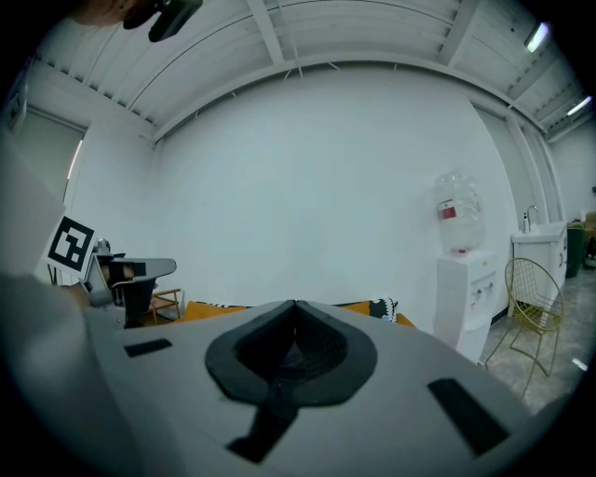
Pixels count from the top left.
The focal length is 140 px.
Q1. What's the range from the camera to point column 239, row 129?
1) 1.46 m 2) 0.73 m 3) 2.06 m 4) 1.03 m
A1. 4) 1.03 m

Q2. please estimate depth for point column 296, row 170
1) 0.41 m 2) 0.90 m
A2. 2) 0.90 m

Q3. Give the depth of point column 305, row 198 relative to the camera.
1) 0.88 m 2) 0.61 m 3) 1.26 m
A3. 1) 0.88 m

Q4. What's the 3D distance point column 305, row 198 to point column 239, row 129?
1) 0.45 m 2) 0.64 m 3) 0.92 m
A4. 3) 0.92 m

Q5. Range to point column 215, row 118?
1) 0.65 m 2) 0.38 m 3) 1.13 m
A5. 3) 1.13 m

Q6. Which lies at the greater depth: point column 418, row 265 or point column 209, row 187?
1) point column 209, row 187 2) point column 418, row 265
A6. 1) point column 209, row 187

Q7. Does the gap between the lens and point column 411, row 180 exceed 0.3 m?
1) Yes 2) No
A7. 1) Yes

